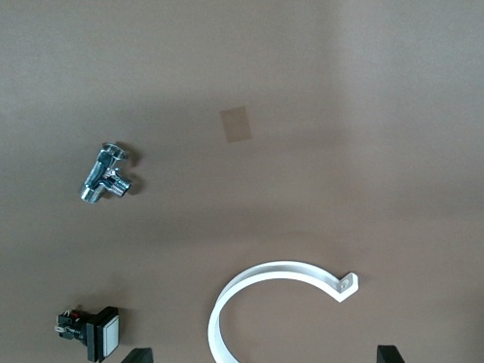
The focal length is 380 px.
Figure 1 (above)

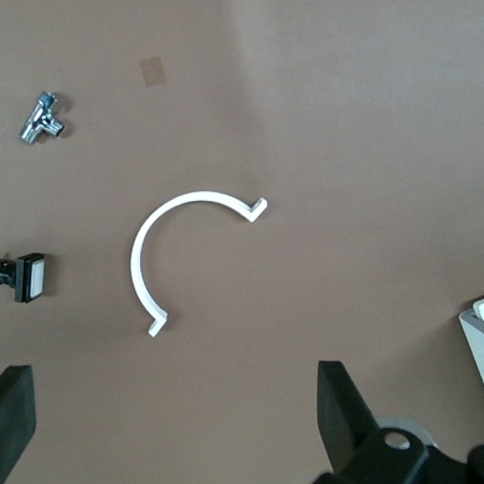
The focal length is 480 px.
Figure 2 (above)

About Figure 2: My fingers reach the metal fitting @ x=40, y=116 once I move 17.6 cm to the left, 11.2 cm up and 37.6 cm forward.
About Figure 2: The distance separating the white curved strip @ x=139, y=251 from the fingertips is 38.5 cm.
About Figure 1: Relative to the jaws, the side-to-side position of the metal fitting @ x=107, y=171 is 16.1 cm to the left.
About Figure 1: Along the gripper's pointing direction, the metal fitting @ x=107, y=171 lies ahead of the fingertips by 19.4 cm.
